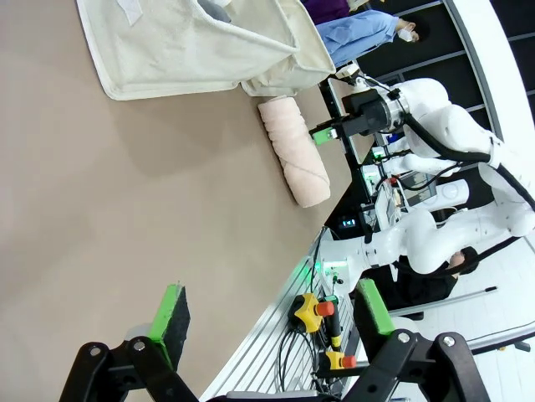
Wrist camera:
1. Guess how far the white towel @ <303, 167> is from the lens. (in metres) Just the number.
0.550
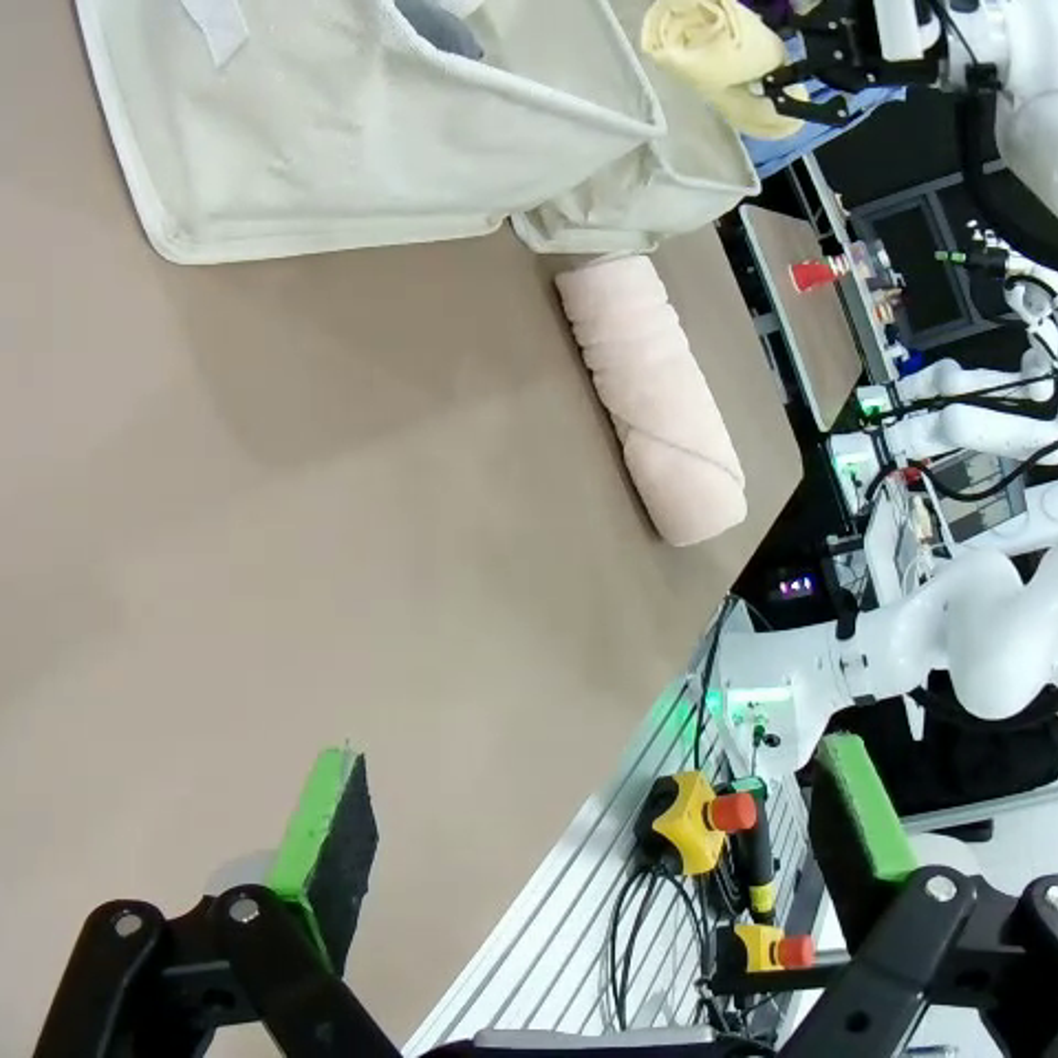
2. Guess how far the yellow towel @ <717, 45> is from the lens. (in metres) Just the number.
0.485
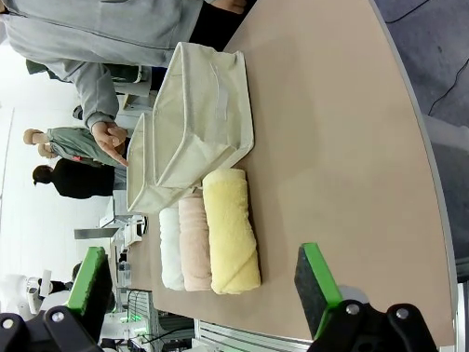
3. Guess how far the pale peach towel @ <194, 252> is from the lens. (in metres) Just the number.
0.688
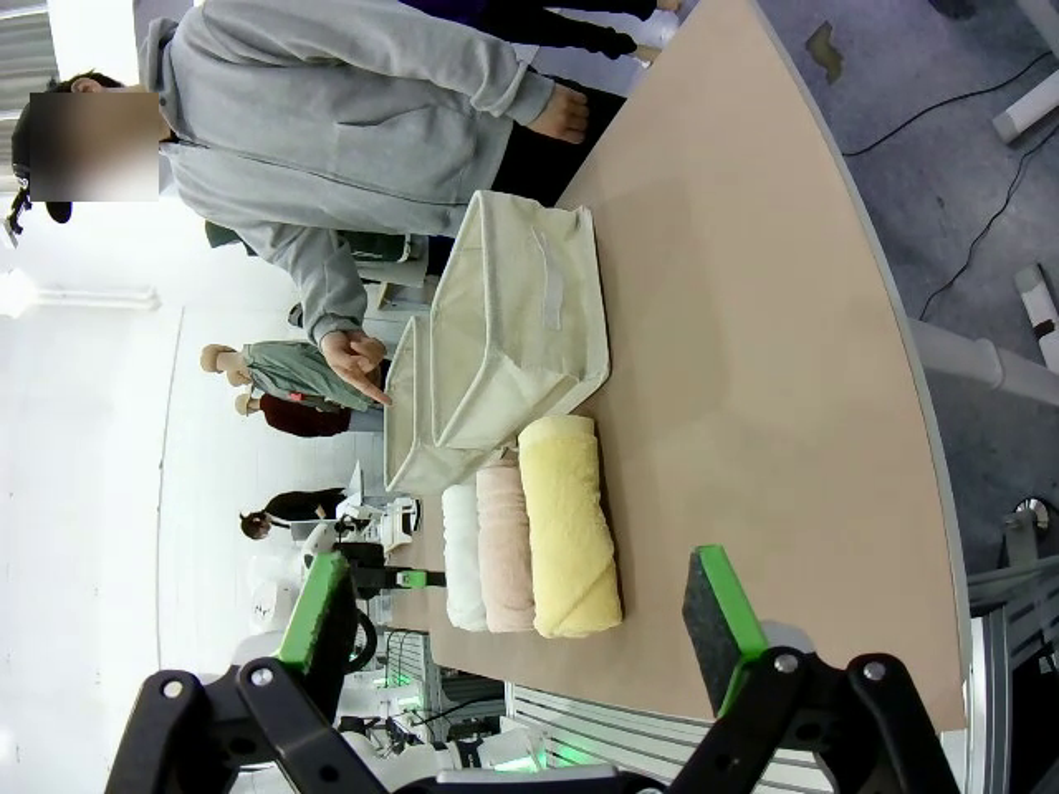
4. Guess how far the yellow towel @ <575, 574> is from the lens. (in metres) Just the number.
0.531
